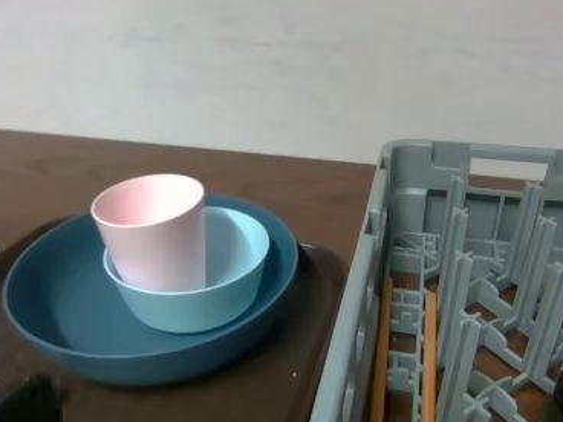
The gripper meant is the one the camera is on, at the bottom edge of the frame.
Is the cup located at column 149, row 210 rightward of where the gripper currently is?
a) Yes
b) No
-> b) No
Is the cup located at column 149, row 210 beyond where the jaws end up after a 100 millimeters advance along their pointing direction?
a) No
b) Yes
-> b) Yes
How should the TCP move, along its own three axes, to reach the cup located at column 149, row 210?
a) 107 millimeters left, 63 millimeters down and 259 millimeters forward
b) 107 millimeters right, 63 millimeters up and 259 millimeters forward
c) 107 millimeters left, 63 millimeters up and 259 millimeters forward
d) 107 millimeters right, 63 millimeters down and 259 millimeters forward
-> a) 107 millimeters left, 63 millimeters down and 259 millimeters forward
